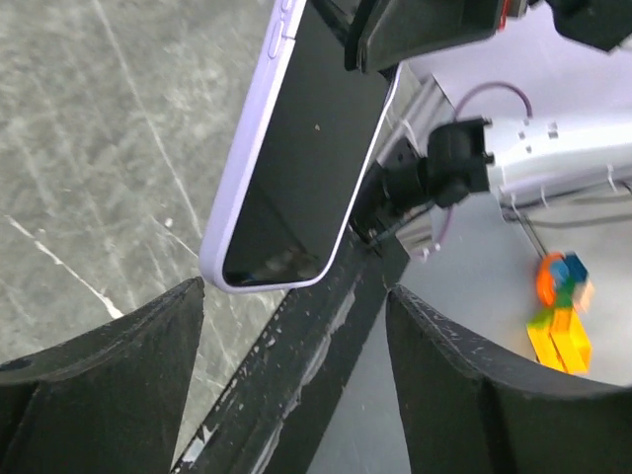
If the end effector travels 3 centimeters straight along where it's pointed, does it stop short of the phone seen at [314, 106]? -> yes
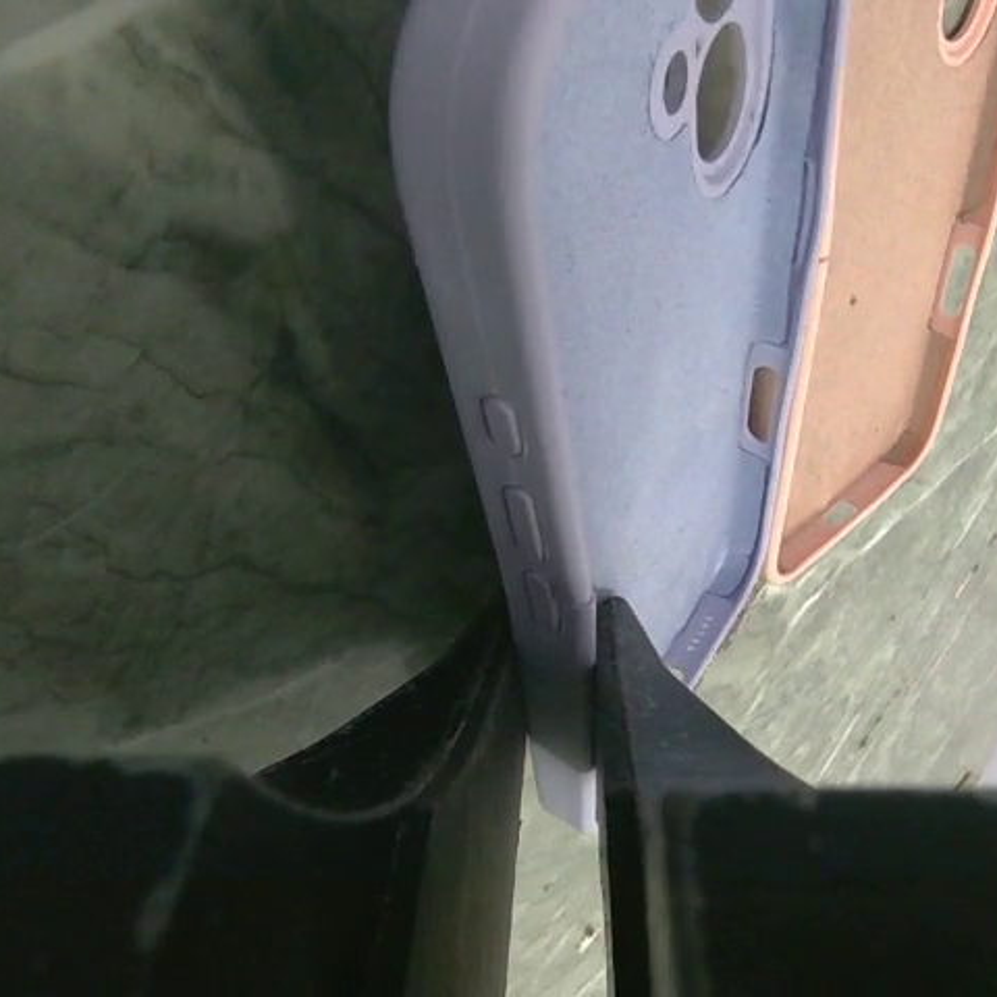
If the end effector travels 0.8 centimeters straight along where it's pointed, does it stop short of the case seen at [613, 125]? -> yes
